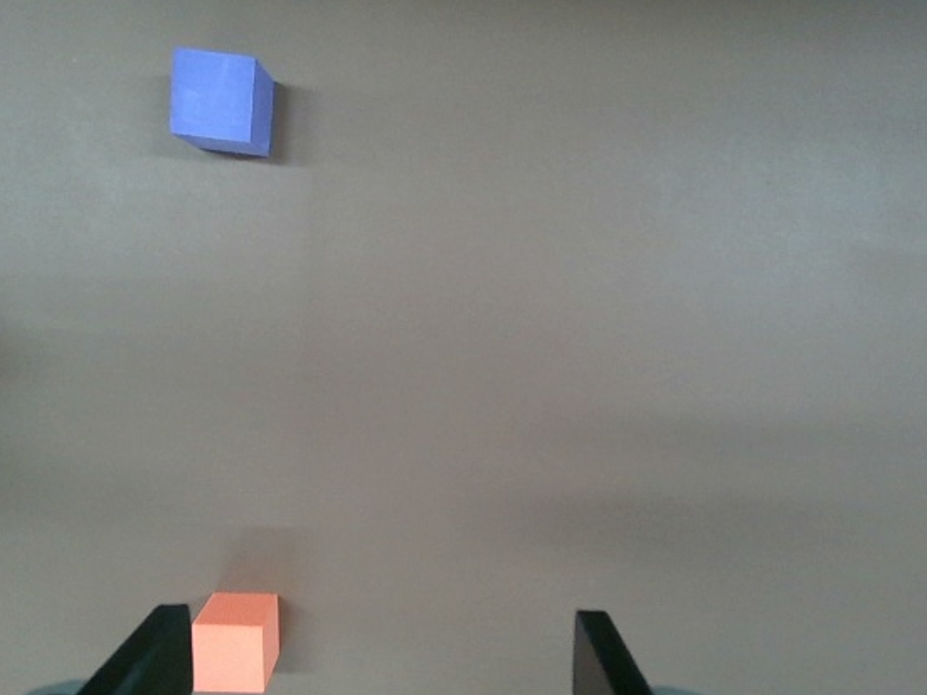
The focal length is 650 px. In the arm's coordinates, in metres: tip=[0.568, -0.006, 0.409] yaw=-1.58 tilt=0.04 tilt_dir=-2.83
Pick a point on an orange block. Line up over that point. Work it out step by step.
Orange block: at (236, 643)
Where the gripper would land: (409, 382)
Offset right in the picture ≈ -0.149 m
Offset up in the picture ≈ -0.213 m
Picture right, in the arm's axes = (cos(yaw), sin(yaw)) = (cos(-1.58), sin(-1.58)) = (-0.009, -1.000)
Picture up, in the arm's axes = (-sin(yaw), cos(yaw)) = (1.000, -0.009)
Move = offset right × picture right + offset up × picture up = -0.149 × (-0.009, -1.000) + (-0.213) × (1.000, -0.009) = (-0.212, 0.151) m
New position = tip + move = (0.568, -0.006) + (-0.212, 0.151) = (0.356, 0.145) m
Length of the move = √((-0.212)² + 0.151²) = 0.260 m
Lined up to begin with (within 0.02 m)? 0.260 ≥ 0.02, so no
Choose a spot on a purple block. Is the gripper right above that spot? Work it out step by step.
Purple block: at (221, 101)
Where the gripper would land: (409, 382)
Offset right in the picture ≈ -0.133 m
Offset up in the picture ≈ 0.218 m
Picture right, in the arm's axes = (cos(yaw), sin(yaw)) = (cos(-1.58), sin(-1.58)) = (-0.009, -1.000)
Picture up, in the arm's axes = (-sin(yaw), cos(yaw)) = (1.000, -0.009)
Move = offset right × picture right + offset up × picture up = -0.133 × (-0.009, -1.000) + 0.218 × (1.000, -0.009) = (0.219, 0.131) m
New position = tip + move = (0.568, -0.006) + (0.219, 0.131) = (0.787, 0.125) m
Length of the move = √(0.219² + 0.131²) = 0.255 m
Lined up (within 0.02 m)? 0.255 ≥ 0.02, so no
